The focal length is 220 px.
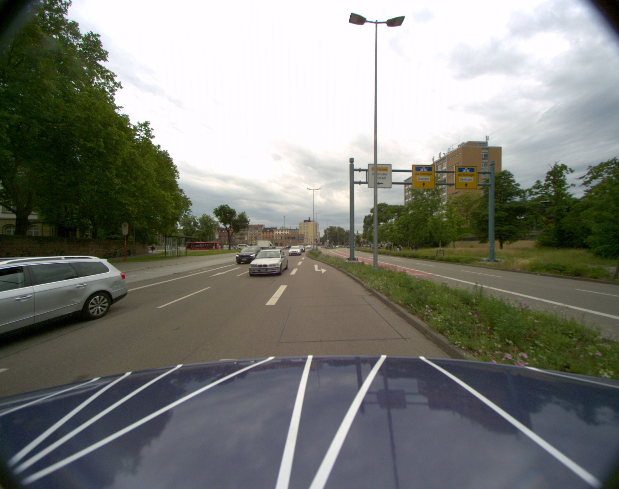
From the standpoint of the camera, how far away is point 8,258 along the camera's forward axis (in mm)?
14278

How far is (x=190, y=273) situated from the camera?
48.6 ft

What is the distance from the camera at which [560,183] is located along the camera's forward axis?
26.6 metres

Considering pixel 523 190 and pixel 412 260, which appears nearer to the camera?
pixel 412 260

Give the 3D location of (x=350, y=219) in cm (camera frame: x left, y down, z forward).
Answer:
(-287, -195, 1551)

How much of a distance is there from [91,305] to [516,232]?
3784cm

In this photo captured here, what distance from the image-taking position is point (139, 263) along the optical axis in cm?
1901

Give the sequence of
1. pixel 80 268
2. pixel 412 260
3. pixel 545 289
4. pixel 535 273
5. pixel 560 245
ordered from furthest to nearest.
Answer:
pixel 560 245, pixel 412 260, pixel 535 273, pixel 545 289, pixel 80 268

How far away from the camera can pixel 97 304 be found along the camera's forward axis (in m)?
5.10

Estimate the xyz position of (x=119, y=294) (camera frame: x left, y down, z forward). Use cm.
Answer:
(503, 126, 571)

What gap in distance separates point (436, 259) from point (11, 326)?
88.5ft

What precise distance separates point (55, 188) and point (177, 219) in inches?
576

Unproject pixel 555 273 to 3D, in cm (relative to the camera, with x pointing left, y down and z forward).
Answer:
(-1309, 144, 1163)

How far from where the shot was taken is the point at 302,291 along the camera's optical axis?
26.3ft

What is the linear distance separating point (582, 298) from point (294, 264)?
15899 millimetres

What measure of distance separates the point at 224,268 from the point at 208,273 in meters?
2.58

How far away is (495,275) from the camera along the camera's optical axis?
40.8 ft

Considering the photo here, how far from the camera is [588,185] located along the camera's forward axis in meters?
22.9

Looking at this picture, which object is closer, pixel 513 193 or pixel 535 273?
pixel 535 273

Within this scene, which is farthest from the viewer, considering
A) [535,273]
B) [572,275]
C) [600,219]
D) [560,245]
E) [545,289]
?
[560,245]

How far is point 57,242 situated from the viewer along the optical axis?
60.1ft

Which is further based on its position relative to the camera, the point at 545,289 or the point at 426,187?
the point at 426,187

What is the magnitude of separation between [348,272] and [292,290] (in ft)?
13.1
